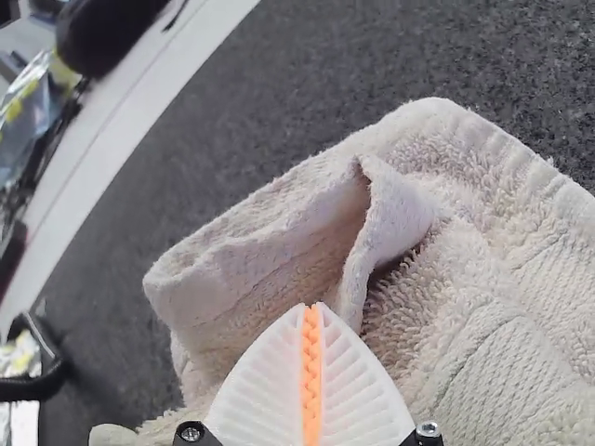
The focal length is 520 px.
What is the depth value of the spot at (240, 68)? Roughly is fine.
301 millimetres.
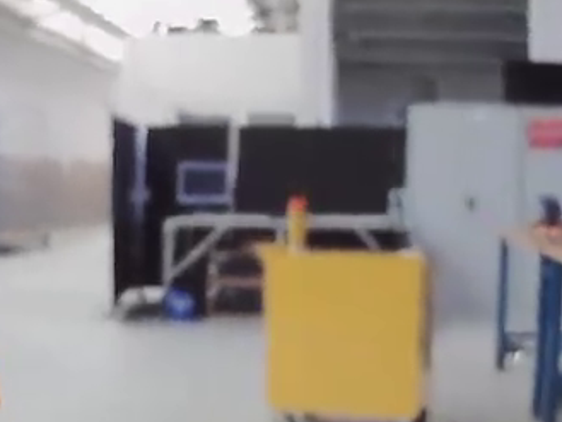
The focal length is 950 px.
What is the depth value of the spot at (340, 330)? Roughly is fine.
4089 millimetres.
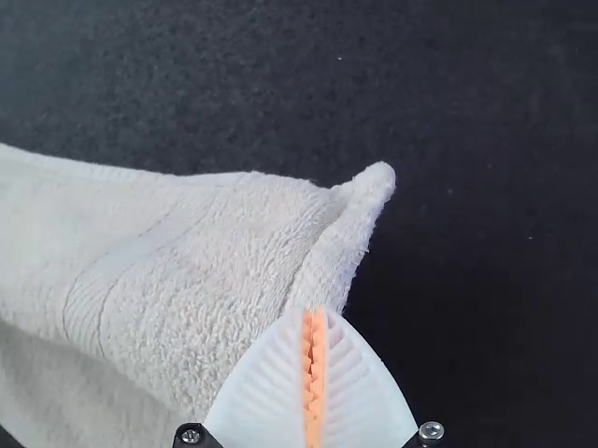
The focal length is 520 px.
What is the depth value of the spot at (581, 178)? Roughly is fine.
184 millimetres.
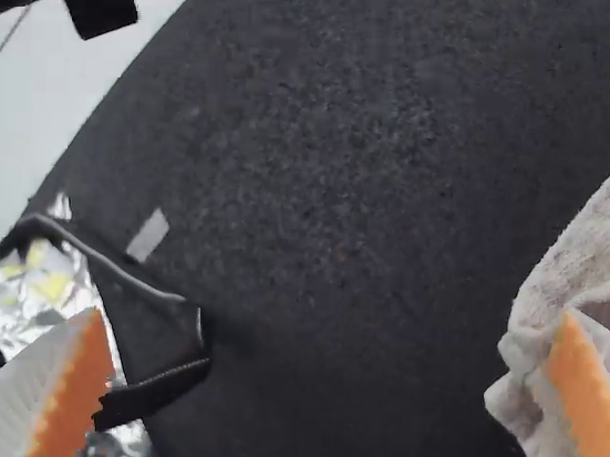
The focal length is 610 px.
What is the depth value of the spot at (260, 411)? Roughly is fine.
250 millimetres.
